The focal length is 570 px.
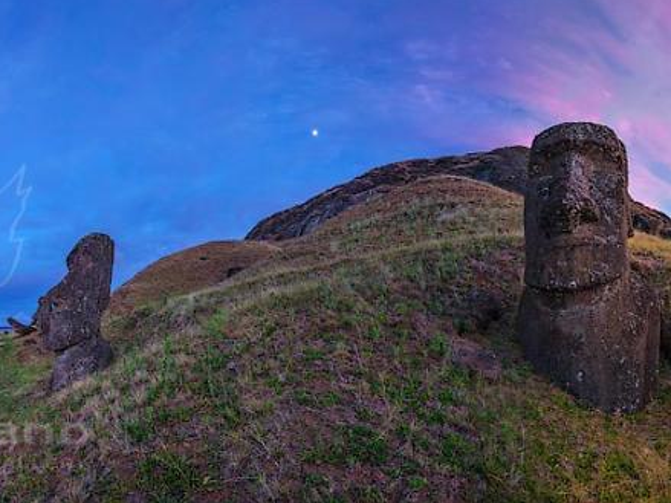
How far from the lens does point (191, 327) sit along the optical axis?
18.3 metres

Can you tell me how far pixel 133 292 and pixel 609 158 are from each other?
33.6 m

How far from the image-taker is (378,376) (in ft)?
34.4

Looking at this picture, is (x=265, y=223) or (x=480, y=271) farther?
(x=265, y=223)

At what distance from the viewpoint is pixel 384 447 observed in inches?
331

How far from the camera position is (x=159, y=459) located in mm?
8689

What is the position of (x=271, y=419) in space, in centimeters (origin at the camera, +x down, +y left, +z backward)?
(265, 96, -923)

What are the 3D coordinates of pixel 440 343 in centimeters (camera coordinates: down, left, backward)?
(189, -221, -1165)

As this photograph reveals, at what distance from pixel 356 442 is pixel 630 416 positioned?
17.6 ft

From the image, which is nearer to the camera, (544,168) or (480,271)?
(544,168)

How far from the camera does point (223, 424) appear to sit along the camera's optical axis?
371 inches

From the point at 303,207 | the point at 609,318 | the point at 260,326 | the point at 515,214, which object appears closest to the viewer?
the point at 609,318

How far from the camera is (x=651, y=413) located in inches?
405

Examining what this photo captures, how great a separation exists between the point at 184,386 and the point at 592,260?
8.08m

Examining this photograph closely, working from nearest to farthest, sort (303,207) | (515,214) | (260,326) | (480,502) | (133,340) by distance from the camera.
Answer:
(480,502)
(260,326)
(133,340)
(515,214)
(303,207)

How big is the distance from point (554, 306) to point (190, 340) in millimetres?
8916

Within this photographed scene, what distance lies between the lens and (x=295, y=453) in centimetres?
834

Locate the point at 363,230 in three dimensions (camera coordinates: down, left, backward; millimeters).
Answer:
(-1348, -1880, -36151)

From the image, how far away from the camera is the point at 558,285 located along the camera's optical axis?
411 inches

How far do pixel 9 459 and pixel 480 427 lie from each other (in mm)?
7835

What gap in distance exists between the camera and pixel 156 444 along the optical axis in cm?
919

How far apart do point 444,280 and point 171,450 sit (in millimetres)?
8668

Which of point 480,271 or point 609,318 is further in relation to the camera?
point 480,271
